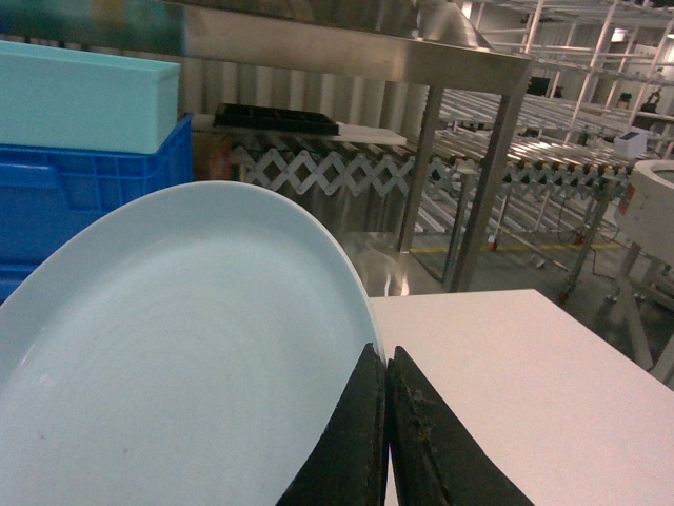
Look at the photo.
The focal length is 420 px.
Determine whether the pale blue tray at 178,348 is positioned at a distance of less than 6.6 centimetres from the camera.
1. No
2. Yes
1
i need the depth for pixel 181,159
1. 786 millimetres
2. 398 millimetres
1
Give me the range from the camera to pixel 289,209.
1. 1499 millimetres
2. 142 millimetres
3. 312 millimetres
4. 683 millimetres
2
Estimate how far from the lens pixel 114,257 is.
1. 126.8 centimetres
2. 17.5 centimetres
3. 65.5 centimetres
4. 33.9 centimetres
2
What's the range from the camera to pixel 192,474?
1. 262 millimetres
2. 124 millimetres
2
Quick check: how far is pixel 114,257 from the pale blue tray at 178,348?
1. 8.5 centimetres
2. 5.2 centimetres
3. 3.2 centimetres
2
